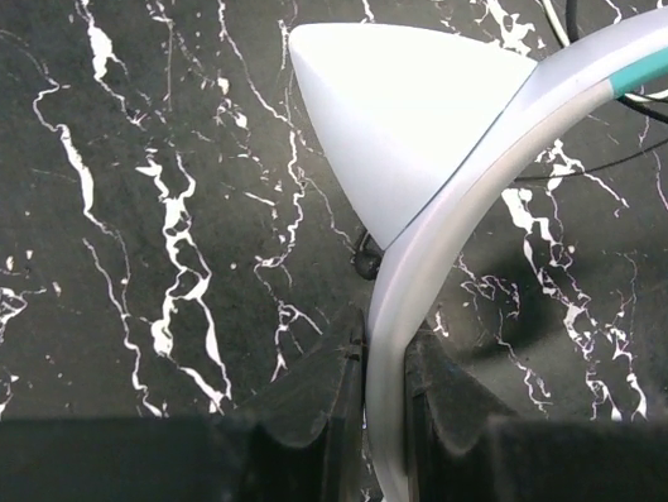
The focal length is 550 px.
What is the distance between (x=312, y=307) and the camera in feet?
1.053

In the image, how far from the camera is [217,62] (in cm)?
31.4

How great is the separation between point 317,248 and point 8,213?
0.172m

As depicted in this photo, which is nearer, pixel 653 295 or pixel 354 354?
pixel 354 354

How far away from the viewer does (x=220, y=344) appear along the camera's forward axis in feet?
1.061

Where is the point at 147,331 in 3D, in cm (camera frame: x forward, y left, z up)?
(32.4, 10.5, -4.6)

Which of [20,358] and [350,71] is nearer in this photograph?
[350,71]

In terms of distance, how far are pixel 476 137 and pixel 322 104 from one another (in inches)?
1.31

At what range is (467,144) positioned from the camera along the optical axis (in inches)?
4.00

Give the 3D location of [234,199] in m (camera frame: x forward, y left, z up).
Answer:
(0.318, 0.055, 0.029)

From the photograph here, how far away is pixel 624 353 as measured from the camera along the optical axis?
31.8 centimetres

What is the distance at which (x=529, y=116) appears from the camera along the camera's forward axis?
3.78 inches

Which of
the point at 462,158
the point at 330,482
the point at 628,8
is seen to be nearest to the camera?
the point at 330,482

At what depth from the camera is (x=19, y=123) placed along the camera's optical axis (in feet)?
1.044

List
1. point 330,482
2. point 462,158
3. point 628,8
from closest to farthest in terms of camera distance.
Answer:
1. point 330,482
2. point 462,158
3. point 628,8

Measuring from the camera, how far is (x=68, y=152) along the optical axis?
12.55 inches

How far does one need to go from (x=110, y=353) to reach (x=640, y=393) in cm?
31.9

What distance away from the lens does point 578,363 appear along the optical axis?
31.9 cm

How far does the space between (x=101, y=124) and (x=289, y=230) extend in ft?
0.389

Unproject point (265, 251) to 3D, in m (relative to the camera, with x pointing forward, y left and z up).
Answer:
(0.319, 0.038, 0.000)

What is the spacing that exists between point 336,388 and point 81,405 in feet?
0.931

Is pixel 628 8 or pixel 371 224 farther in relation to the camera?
pixel 628 8

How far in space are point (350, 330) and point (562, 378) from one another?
246mm
